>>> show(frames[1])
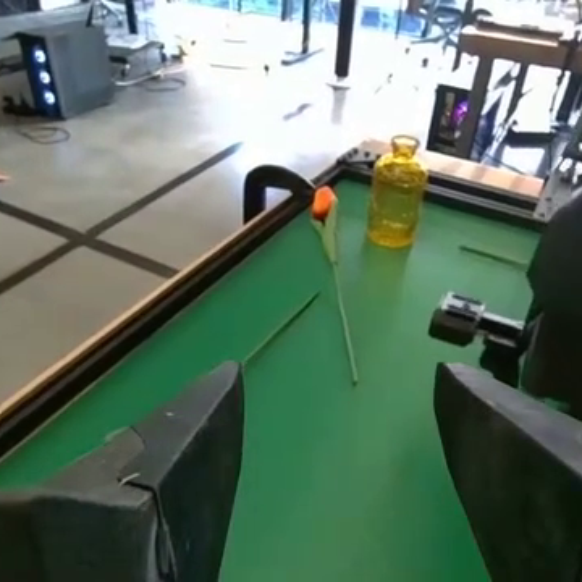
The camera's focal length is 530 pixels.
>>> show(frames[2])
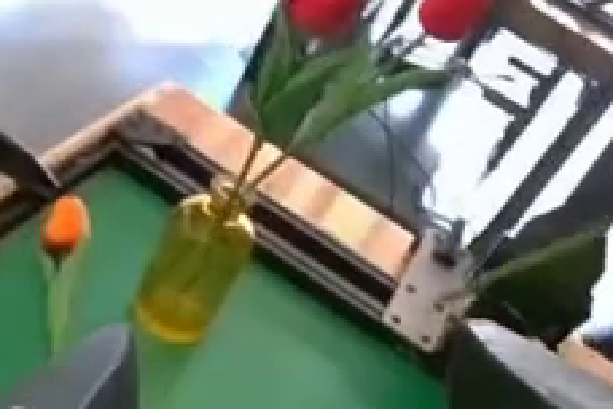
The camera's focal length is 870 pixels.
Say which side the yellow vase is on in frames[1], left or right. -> right
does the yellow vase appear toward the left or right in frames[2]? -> left
